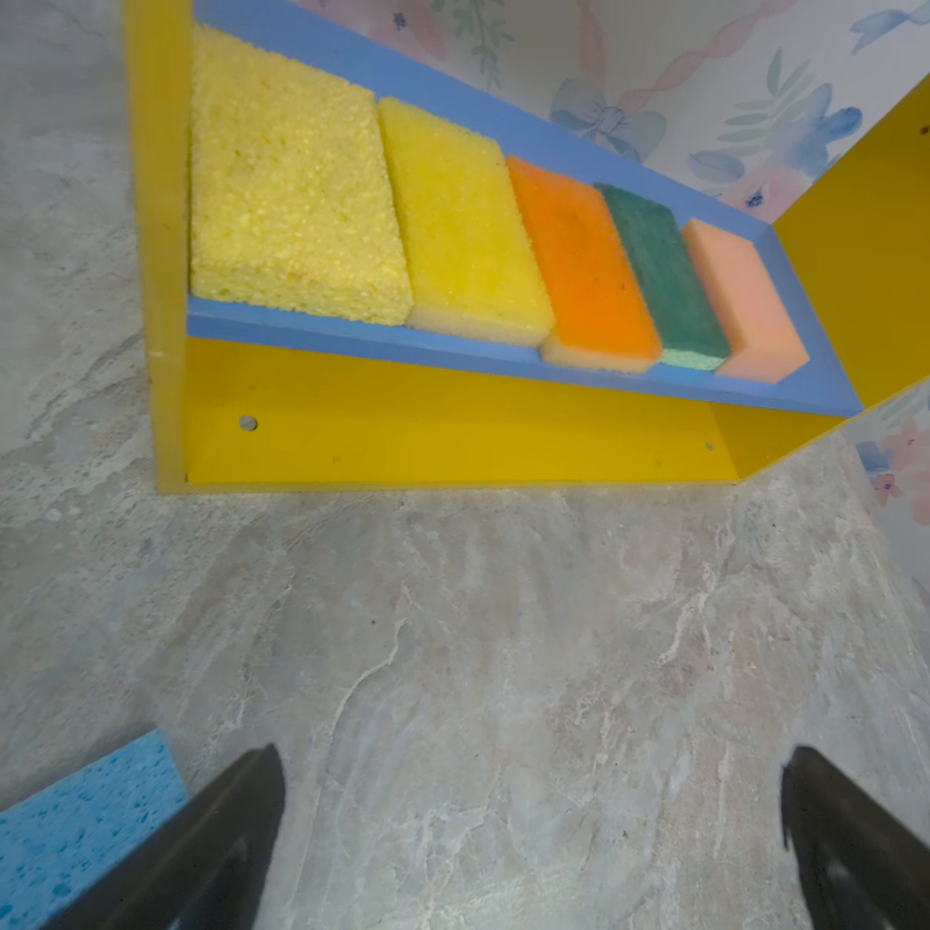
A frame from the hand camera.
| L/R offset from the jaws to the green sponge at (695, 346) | Right: 10 centimeters |
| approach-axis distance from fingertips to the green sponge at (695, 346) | 25 centimeters |
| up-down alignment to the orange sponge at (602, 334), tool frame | Up: 3 centimeters |
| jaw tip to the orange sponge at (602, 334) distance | 21 centimeters |
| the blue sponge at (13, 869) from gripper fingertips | 23 centimeters |
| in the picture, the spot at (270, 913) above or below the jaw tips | Below |
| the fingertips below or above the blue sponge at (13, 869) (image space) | Above |
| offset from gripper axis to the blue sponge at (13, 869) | Left: 19 centimeters and down: 12 centimeters |
